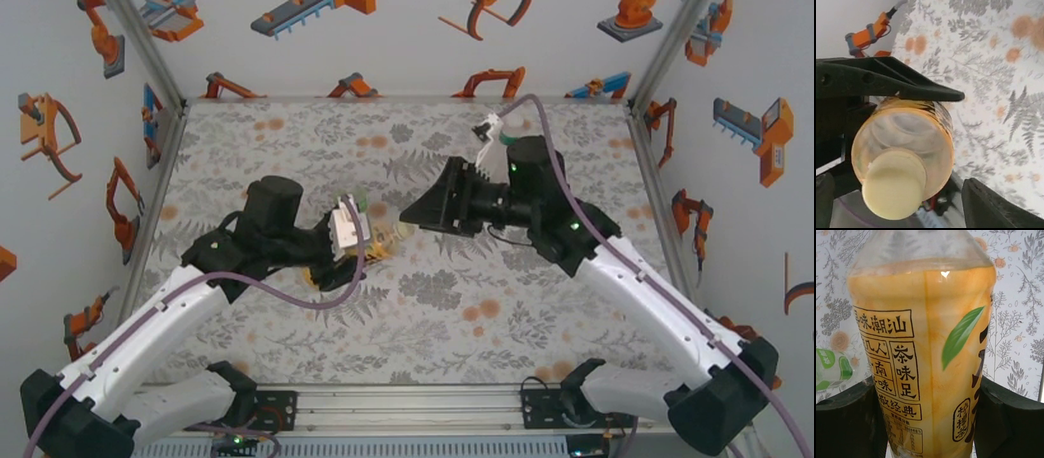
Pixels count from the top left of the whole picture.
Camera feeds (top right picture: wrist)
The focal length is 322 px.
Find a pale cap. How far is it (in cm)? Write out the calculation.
Location: (893, 183)
Edge pixels: (892, 149), (895, 219)
Size in the image = √((895 - 892)² + (219 - 149)²) = 70 px
Actual size ≈ 3.4 cm
Distance from the camera = focal length × actual size / size in the image = 322 × 3.4 / 70 = 15.6 cm
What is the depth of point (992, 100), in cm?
48.2
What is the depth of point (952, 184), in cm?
54.8
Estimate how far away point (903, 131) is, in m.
0.186
